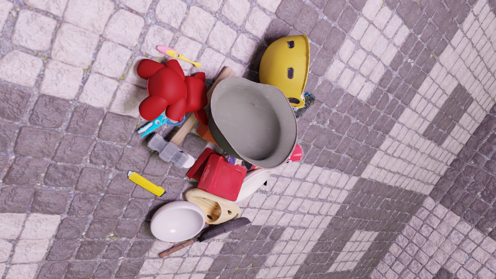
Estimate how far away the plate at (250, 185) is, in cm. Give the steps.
Opposite edges: (234, 201), (270, 173)
Real size across the line of sight: about 16.8 cm
Size in pixels = sqrt((270 - 234)^2 + (201 - 173)^2) = 46 px
Focal length: about 360 px
Depth = focal length * real size / size in pixels = 360 * 16.8 / 46 = 131.5 cm
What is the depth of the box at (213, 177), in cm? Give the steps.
Opposite edges: (194, 163), (240, 189)
Real size across the line of sight: about 17.4 cm
Size in pixels = sqrt((240 - 194)^2 + (189 - 163)^2) = 53 px
Depth = focal length * real size / size in pixels = 360 * 17.4 / 53 = 118.2 cm
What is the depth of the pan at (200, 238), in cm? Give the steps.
Opposite edges: (158, 254), (249, 219)
Real size across the line of sight: about 35.2 cm
Size in pixels = sqrt((249 - 158)^2 + (254 - 219)^2) = 97 px
Depth = focal length * real size / size in pixels = 360 * 35.2 / 97 = 130.6 cm
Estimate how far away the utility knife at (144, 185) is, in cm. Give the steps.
Opposite edges: (127, 173), (164, 194)
Real size across the line of sight: about 12.8 cm
Size in pixels = sqrt((164 - 127)^2 + (194 - 173)^2) = 43 px
Depth = focal length * real size / size in pixels = 360 * 12.8 / 43 = 107.2 cm
